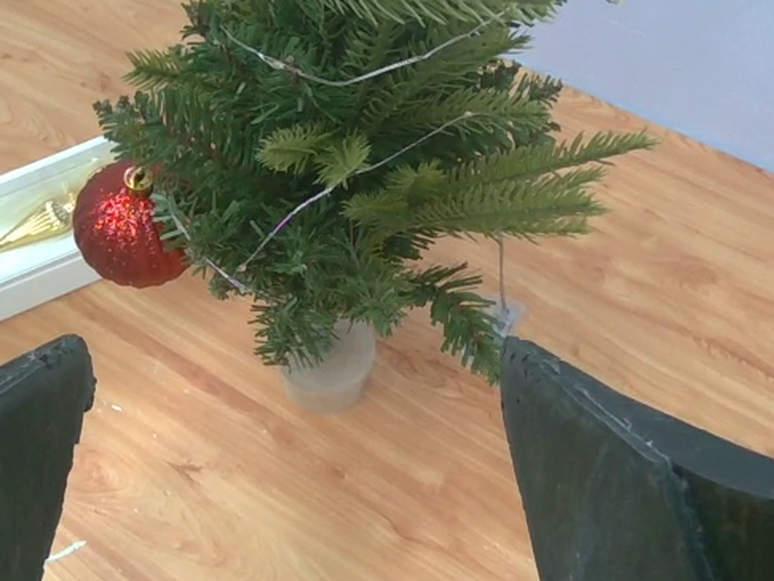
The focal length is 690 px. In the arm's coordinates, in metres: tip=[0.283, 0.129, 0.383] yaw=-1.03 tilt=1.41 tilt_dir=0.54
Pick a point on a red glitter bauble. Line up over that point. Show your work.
Red glitter bauble: at (115, 230)
Where the gripper would land: (309, 569)
Error right in the picture ~ -0.078 m
Error up in the picture ~ 0.097 m
Picture right, in the arm's axes = (cos(yaw), sin(yaw)) = (cos(-1.03), sin(-1.03)) = (0.515, -0.857)
Picture up, in the arm's axes = (-sin(yaw), cos(yaw)) = (0.857, 0.515)
Move = error right * picture right + error up * picture up = -0.078 * (0.515, -0.857) + 0.097 * (0.857, 0.515) = (0.043, 0.117) m
Goal = tip + move = (0.283, 0.129) + (0.043, 0.117) = (0.326, 0.246) m
Distance to move = sqrt(0.043**2 + 0.117**2) = 0.125 m
Lined up already (within 0.02 m)? 0.125 >= 0.02, so no
